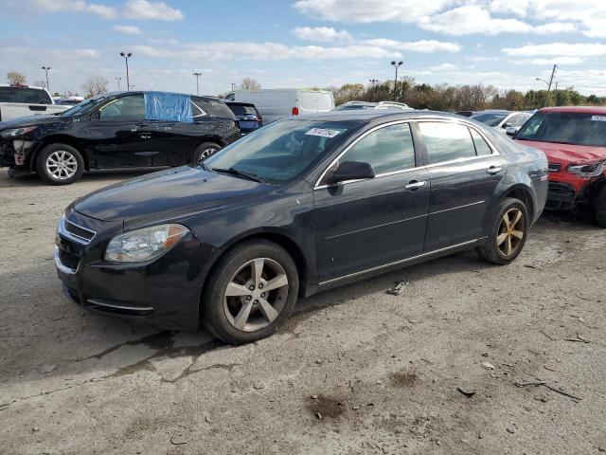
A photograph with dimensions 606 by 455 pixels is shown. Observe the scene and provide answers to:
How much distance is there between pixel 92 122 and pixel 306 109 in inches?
397

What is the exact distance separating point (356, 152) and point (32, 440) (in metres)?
2.85

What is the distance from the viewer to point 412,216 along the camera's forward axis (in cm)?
420

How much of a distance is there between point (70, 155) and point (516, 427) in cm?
875

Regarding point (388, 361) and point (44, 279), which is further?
point (44, 279)

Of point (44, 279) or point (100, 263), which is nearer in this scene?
point (100, 263)

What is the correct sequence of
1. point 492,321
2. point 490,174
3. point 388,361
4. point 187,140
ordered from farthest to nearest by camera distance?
point 187,140 → point 490,174 → point 492,321 → point 388,361

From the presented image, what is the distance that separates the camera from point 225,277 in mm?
3230

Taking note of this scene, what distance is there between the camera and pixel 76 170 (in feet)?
30.2

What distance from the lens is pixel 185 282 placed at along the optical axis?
3.12 m

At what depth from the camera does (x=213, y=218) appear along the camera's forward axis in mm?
3221

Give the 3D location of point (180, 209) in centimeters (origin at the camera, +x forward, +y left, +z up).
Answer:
(326, 80, 11)

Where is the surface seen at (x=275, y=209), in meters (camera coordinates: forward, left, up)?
(3.44, 0.19, 0.12)

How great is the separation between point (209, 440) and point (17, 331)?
1937mm

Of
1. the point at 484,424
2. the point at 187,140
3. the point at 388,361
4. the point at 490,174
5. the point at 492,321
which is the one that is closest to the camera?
the point at 484,424

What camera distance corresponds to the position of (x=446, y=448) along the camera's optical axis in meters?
2.46

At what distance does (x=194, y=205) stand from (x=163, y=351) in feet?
3.31

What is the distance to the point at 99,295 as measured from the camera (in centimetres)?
315

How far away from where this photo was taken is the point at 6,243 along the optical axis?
559cm

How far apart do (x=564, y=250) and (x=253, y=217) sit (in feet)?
14.1

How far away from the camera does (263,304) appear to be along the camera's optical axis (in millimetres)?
3467

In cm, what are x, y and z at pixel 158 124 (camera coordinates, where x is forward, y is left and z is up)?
(976, 284, 202)

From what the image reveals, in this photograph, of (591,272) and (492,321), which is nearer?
(492,321)
